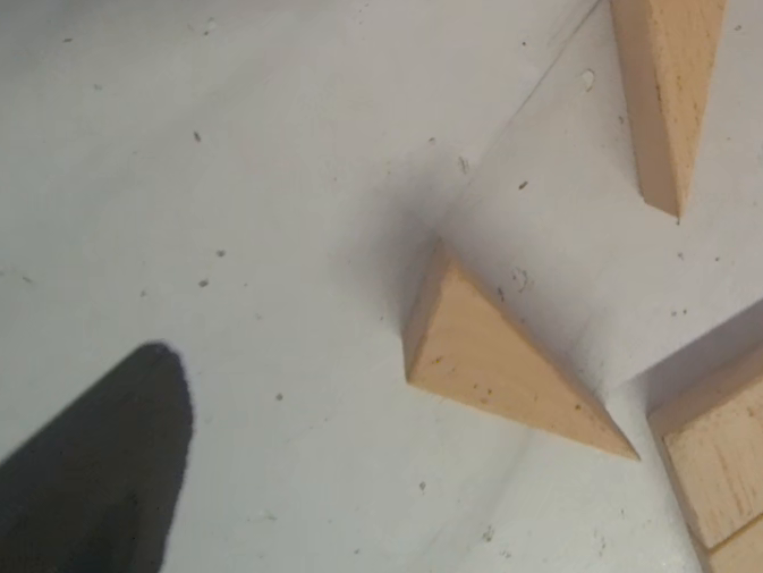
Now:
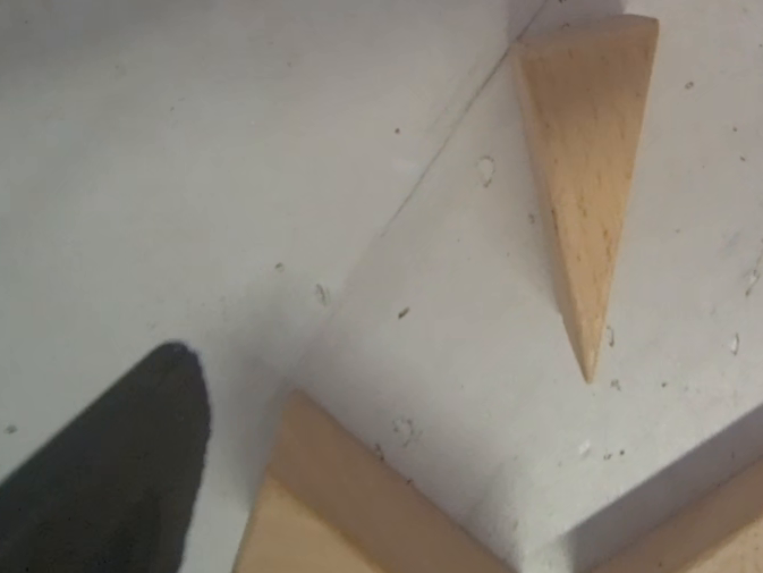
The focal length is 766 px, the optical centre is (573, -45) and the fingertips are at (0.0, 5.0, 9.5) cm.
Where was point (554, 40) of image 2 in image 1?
out of view
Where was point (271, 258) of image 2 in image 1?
[426, 133]
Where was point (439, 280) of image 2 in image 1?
[550, 162]
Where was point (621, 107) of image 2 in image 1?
[708, 17]
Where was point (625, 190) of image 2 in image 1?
[709, 77]
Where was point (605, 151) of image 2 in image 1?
[696, 48]
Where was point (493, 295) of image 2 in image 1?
[590, 177]
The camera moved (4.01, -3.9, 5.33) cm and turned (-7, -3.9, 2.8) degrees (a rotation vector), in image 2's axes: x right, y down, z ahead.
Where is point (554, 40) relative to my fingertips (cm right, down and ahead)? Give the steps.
In image 1: out of view, so can't triangulate
Estimated depth ≈ 15.3 cm
Right of the camera = (x - centre x) · depth / focal length = (554 - 573) · 15.3 / 766 = -0.4 cm
Down from the camera = (y - centre y) · depth / focal length = (40 - (-45)) · 15.3 / 766 = 1.7 cm
From the fingertips = (right, down, depth) - fingertips = (-0.4, 1.7, 15.3) - (0.0, 5.0, 9.5) = (-0.4, -3.3, 5.8) cm
Between the fingers? no
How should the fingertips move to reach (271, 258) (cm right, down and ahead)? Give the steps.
In image 1: (426, 133)
Lens distortion: small
Corrected for the turn = (426, 133) rotated by (7, 3.9, -2.8) degrees = (488, 41)
Disparity in x = 488 - 271 = 217 px
Pixels from centre = 488 - 573 = -85 px
Depth = (focal length · move right - pixels from centre · move ahead) / disparity = (766 · 4.01 - (-85) · 5.33) / 217 = (3071.66 - (-453.05)) / 217 = 3524.71 / 217 = 16.2 cm
Right of the camera ≈ -6.4 cm
Down from the camera ≈ 6.0 cm
From the fingertips = (right, down, depth) - fingertips = (-6.4, 6.0, 16.2) - (0.0, 5.0, 9.5) = (-6.4, 1.0, 6.7) cm
Between the fingers? no
